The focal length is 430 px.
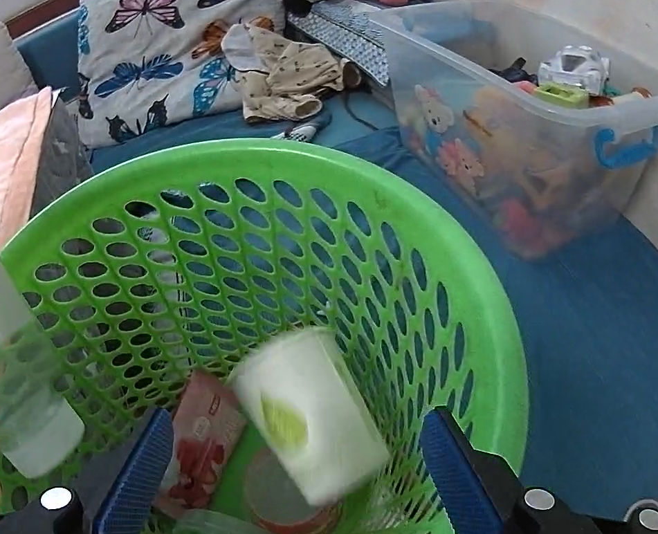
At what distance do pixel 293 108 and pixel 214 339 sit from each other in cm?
66.8

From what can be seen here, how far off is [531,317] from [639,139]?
0.271 m

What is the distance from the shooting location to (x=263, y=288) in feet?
1.030

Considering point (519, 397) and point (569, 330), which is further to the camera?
point (569, 330)

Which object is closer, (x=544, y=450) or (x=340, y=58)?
(x=544, y=450)

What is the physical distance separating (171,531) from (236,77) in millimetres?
954

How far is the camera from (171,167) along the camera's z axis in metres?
0.239

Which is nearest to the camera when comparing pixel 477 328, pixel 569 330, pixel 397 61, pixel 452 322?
pixel 477 328

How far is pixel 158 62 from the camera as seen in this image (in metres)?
0.980

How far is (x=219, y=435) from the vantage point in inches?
13.53

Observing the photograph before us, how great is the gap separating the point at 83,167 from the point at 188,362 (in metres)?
0.343

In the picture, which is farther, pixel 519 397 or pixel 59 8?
pixel 59 8

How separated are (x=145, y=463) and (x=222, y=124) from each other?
3.066 ft

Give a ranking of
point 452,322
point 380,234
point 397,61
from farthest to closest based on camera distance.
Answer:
point 397,61, point 380,234, point 452,322

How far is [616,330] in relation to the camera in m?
0.462

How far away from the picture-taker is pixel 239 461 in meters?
0.343

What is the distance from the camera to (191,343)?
0.329 m

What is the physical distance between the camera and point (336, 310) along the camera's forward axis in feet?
0.984

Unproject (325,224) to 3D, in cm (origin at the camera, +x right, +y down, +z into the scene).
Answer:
(-0.2, -2.5, 25.2)

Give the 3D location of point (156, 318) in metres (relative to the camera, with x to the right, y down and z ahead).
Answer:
(-0.127, 0.037, 0.296)

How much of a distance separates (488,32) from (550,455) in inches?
29.81

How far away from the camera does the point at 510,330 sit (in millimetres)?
158

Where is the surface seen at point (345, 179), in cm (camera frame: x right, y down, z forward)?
(0.9, -4.8, 22.9)
